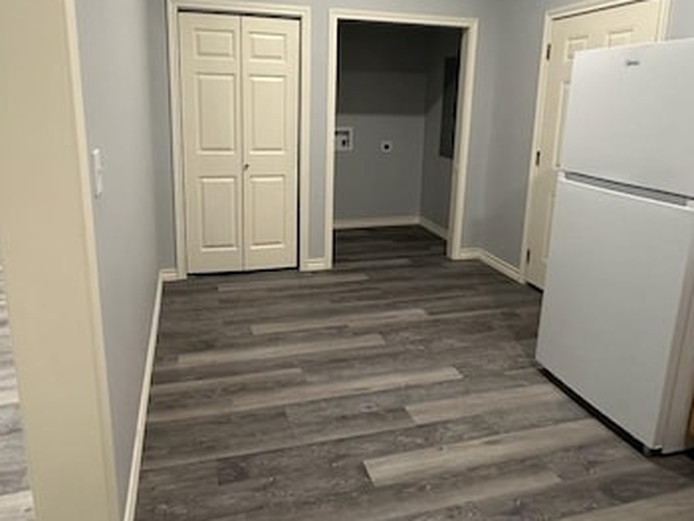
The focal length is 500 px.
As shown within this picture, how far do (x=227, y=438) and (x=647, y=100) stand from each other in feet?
7.47

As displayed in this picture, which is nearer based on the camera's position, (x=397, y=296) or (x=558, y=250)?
(x=558, y=250)

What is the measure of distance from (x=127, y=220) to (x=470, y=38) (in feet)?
10.8

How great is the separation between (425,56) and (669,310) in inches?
158

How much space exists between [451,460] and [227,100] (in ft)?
9.45

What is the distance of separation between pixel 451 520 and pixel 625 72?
1.93 metres

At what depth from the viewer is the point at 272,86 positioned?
3.75 m

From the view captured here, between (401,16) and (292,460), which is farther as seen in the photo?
(401,16)

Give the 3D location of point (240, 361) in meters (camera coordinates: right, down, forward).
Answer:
(-0.60, 0.55, 2.86)

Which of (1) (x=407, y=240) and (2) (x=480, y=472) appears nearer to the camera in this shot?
(2) (x=480, y=472)

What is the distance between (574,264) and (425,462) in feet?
3.89

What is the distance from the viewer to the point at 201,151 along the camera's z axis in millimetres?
3752

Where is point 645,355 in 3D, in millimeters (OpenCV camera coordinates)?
(1253, 381, 2211)

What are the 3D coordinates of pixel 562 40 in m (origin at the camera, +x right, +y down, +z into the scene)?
(1.52, -1.58, 3.44)

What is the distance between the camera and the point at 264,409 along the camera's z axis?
97.2 inches

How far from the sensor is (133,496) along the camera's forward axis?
1.88 metres

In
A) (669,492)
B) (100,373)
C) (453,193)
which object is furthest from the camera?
(453,193)

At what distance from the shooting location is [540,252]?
388cm

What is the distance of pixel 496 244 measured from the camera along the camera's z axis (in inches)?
174

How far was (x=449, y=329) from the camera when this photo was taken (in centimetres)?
332

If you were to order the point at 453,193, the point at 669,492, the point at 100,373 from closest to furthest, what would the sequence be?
1. the point at 100,373
2. the point at 669,492
3. the point at 453,193

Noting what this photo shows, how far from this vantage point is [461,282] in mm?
4130

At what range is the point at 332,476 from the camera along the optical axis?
210 centimetres
